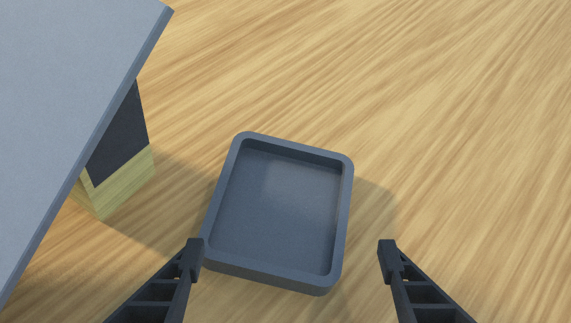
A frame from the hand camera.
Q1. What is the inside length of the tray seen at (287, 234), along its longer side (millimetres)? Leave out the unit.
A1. 61

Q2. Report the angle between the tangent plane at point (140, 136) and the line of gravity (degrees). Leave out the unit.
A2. 0

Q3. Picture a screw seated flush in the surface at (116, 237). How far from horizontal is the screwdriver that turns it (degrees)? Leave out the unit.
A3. 90

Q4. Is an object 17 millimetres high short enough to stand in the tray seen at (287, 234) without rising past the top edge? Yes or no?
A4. no

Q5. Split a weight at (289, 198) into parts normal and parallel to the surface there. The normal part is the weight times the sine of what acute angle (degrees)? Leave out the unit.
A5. 90

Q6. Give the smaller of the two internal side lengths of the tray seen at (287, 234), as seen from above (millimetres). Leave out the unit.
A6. 52

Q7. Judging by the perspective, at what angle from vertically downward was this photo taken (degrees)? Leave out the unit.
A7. 36

